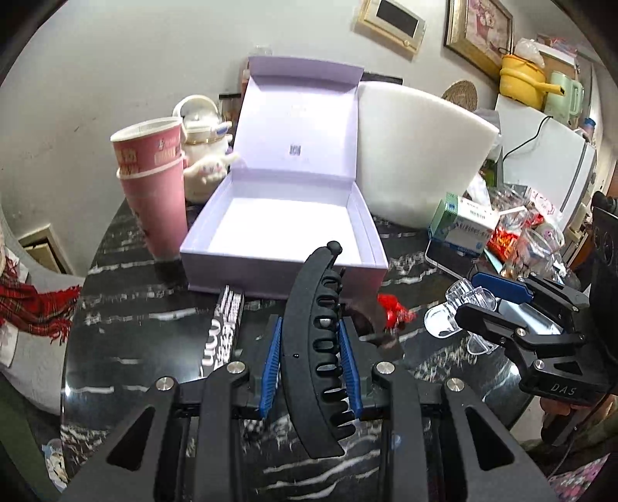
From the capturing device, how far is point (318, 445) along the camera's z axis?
7.8cm

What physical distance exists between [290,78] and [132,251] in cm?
43.4

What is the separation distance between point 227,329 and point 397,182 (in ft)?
1.171

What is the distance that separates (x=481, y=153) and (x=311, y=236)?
12.93 inches

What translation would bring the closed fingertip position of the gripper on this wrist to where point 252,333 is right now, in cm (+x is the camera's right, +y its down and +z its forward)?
(-5.7, 3.8, 9.9)

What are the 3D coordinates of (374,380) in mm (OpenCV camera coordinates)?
(24, 43, 75)

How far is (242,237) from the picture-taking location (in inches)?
13.15

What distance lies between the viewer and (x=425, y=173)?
1.158ft

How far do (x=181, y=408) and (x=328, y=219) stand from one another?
14.39 inches

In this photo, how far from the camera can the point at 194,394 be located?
67mm

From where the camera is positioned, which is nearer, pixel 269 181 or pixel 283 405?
pixel 283 405

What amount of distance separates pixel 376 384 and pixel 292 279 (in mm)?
180

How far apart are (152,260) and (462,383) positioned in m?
0.354

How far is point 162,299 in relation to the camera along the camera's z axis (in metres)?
0.240

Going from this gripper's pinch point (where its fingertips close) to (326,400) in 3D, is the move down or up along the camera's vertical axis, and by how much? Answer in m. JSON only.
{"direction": "down", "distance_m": 0.027}

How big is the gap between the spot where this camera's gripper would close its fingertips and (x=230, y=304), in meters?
0.125

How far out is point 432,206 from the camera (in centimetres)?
38.7

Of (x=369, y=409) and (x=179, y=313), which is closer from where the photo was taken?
(x=369, y=409)

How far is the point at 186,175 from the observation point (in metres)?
0.322

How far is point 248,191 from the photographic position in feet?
1.342

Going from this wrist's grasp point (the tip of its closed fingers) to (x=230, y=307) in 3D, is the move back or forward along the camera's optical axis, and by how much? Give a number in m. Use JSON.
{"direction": "forward", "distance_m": 0.095}

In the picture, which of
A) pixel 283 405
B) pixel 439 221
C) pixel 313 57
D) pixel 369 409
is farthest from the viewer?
pixel 313 57

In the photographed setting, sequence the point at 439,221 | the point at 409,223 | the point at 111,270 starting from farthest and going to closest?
1. the point at 409,223
2. the point at 439,221
3. the point at 111,270

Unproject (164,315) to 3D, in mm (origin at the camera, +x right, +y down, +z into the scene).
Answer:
(-160, 60, 224)

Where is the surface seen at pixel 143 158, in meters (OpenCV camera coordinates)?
(-0.163, -0.102, 0.177)

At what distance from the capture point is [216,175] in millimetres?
349

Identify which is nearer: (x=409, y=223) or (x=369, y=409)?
(x=369, y=409)
